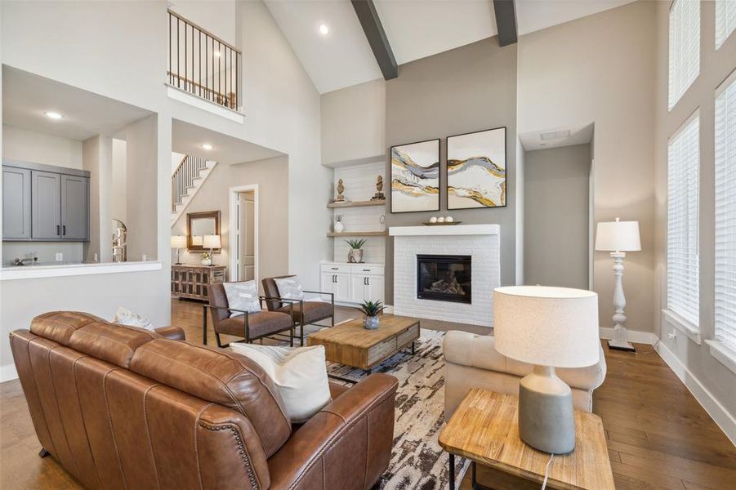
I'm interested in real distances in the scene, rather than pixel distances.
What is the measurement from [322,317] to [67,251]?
396cm

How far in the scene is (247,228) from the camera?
6902 millimetres

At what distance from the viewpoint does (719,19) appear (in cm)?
235

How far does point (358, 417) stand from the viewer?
4.29ft

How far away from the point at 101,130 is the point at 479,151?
5430mm

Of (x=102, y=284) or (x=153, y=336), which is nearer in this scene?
(x=153, y=336)

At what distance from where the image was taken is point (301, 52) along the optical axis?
6090 mm

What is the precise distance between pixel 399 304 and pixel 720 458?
3.99 m

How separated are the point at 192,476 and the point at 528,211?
575 centimetres

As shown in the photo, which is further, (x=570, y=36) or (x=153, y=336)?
(x=570, y=36)

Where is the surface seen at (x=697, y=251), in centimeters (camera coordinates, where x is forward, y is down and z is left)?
(287, 6, -284)

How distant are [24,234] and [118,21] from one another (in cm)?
291

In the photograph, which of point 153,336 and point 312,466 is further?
point 153,336

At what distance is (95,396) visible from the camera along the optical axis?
124 cm

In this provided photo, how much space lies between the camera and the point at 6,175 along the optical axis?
13.3 ft

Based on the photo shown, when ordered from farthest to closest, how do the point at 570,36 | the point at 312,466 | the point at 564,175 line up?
the point at 564,175, the point at 570,36, the point at 312,466

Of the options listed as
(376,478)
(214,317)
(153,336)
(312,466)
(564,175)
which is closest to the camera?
(312,466)

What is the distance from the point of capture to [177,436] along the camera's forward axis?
94 cm

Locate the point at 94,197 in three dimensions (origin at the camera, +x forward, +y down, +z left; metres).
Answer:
(4.89, -0.70, 4.03)

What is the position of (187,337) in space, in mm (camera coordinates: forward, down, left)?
(4258, 1189, 2316)

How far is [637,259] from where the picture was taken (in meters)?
4.11

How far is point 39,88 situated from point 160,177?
1312mm

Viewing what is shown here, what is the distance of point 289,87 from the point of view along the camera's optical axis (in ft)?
19.6
